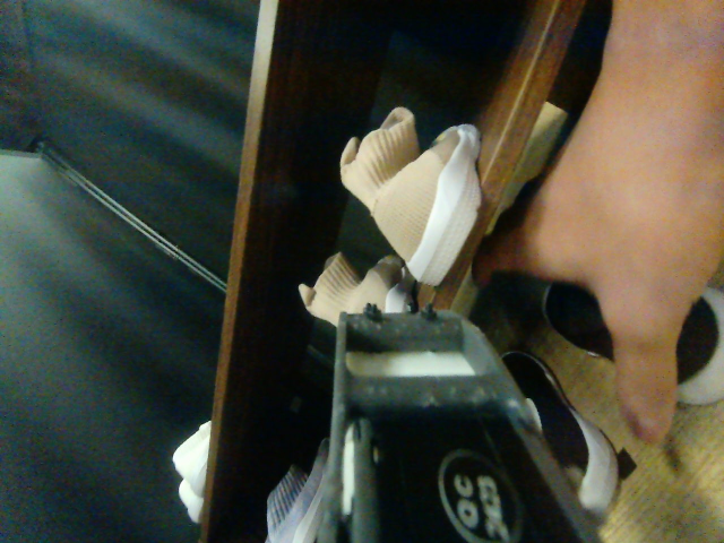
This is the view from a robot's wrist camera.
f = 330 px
The point at column 706, row 354 — depth? -> 13.2 cm.
